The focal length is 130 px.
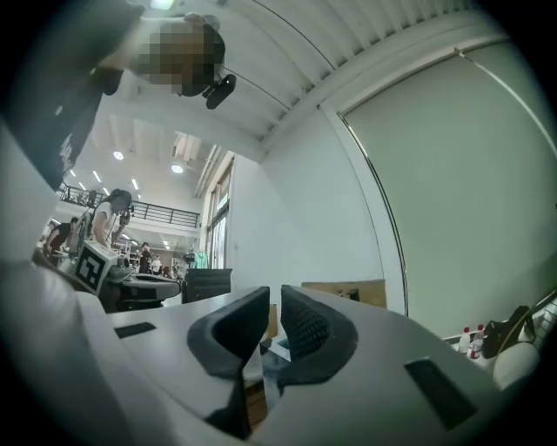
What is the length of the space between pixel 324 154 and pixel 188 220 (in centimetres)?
592.5

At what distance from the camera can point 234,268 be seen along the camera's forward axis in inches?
83.61

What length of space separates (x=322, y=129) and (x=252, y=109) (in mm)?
945

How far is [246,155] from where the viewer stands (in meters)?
1.909

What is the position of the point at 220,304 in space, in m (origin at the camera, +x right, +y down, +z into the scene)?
(-0.036, 0.052, 0.071)

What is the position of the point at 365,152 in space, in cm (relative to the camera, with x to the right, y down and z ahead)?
(78.6, -62.4, 98.8)

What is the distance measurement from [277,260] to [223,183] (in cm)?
450.8

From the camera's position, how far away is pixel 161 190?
4.403 metres

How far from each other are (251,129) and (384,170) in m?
1.847

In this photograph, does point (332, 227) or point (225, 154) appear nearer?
point (332, 227)

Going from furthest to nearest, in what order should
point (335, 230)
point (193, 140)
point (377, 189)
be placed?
1. point (193, 140)
2. point (335, 230)
3. point (377, 189)

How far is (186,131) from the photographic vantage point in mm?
1321

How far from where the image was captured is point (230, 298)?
0.256 feet

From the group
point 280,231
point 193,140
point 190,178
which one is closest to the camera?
point 280,231

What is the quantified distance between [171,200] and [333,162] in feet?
20.230

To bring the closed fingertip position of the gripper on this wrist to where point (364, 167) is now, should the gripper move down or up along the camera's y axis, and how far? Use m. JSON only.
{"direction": "up", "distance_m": 0.439}

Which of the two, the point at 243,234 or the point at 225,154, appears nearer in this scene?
the point at 243,234

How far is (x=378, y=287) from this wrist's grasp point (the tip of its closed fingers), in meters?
0.866

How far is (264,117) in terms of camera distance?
1.529 metres

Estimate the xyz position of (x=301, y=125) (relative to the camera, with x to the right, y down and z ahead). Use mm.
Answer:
(300, -1210, 1455)

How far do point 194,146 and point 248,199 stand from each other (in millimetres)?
3894

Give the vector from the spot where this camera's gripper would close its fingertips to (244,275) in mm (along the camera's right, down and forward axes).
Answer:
(-480, 754, 1733)

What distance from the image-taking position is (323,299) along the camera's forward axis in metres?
0.080

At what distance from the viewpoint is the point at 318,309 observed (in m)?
0.070

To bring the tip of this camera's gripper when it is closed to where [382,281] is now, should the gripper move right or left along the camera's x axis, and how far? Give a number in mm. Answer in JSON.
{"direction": "right", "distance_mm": 620}

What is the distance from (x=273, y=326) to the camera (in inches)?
45.54

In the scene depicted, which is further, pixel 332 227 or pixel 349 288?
pixel 332 227
